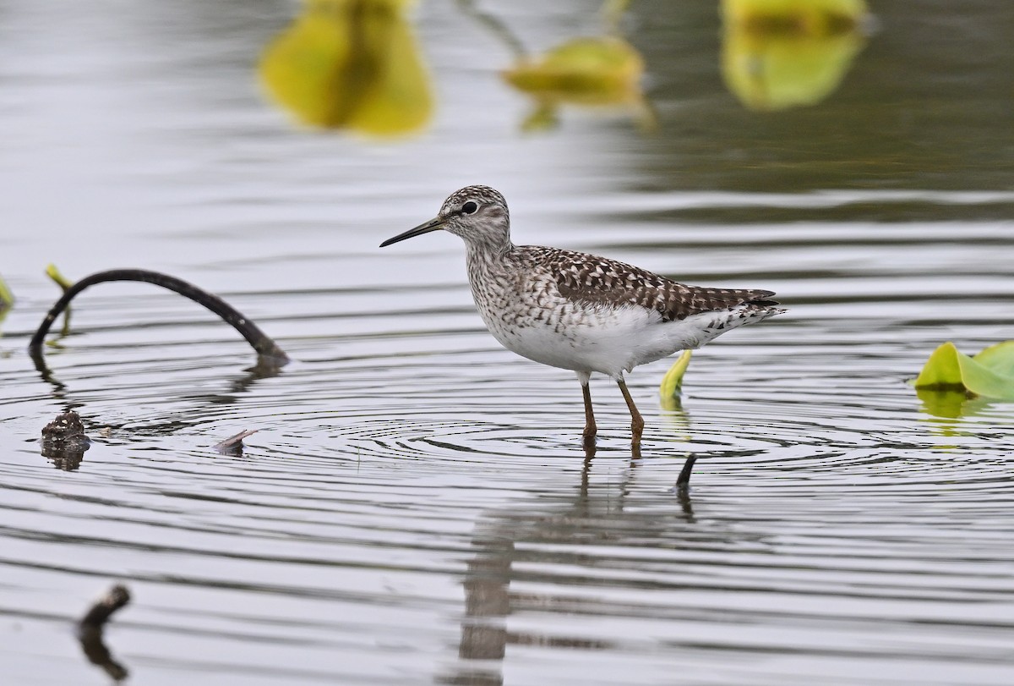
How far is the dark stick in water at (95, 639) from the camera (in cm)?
599.2
